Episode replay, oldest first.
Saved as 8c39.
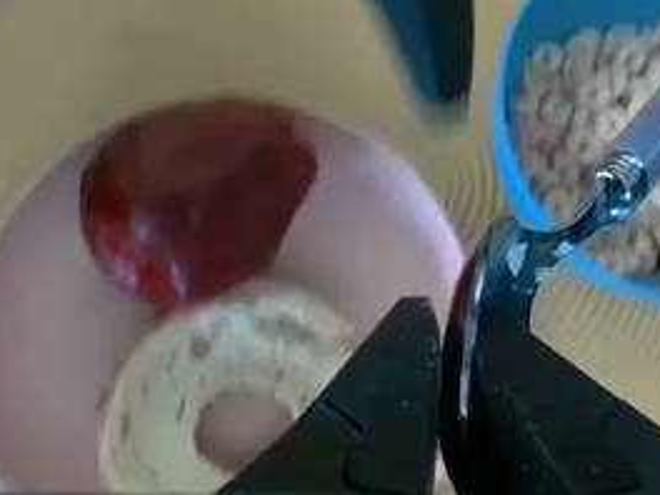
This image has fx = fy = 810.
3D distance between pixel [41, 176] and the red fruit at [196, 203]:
8.4 cm
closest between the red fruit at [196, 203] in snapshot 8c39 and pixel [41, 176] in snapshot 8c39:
the red fruit at [196, 203] in snapshot 8c39
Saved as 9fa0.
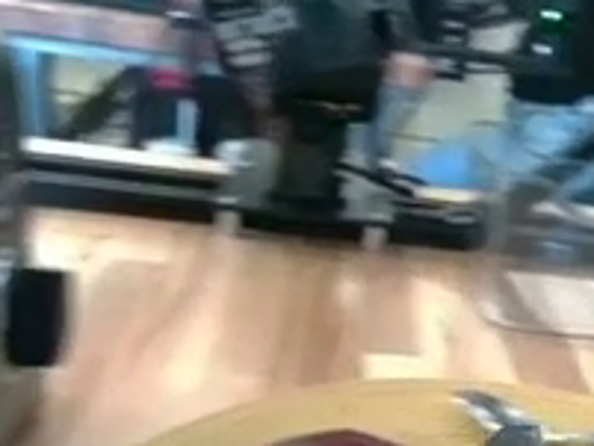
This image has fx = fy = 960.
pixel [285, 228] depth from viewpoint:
76.8 cm
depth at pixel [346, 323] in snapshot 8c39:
32.7 cm
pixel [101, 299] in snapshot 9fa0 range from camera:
62.5 cm
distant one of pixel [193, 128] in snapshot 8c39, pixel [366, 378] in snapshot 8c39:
pixel [193, 128] in snapshot 8c39
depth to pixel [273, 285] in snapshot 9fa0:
66.8 cm
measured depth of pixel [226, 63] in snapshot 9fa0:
59.4 cm
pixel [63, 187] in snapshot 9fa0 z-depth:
78.5 cm
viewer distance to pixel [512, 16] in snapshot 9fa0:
59.1 cm
